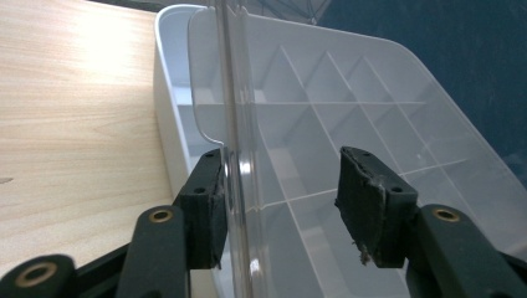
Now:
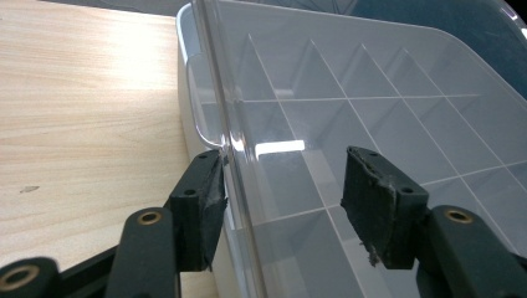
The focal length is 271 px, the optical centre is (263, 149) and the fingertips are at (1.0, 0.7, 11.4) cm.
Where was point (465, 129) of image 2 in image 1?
[410, 133]
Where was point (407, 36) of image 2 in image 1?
[367, 47]
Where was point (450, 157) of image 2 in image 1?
[396, 157]
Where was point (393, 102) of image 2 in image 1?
[351, 107]
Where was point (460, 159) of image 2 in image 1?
[404, 159]
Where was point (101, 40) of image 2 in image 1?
[73, 32]
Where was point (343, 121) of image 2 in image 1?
[306, 123]
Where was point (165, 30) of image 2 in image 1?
[140, 25]
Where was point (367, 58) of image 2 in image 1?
[331, 66]
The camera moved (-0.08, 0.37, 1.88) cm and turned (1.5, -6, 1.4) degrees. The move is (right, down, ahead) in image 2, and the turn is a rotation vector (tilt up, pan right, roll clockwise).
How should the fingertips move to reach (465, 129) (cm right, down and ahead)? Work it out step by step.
Same point in image 1: (410, 133)
Lens distortion: small, but there's too little parallax to triangulate reliably
Depth ≈ 25.6 cm
Right of the camera ≈ 19.3 cm
Down from the camera ≈ -1.9 cm
Offset = (right, down, depth) - fingertips = (19.3, -1.9, 25.6) - (1.0, 0.7, 11.4) = (18.3, -2.6, 14.2) cm
If I closed now, would that point be between the fingertips? no
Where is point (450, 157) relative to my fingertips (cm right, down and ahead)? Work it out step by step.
Same point in image 1: (396, 157)
Lens distortion: small, but there's too little parallax to triangulate reliably
Depth ≈ 24.5 cm
Right of the camera ≈ 17.1 cm
Down from the camera ≈ 0.7 cm
Offset = (right, down, depth) - fingertips = (17.1, 0.7, 24.5) - (1.0, 0.7, 11.4) = (16.1, 0.0, 13.1) cm
If I closed now, would that point be between the fingertips? no
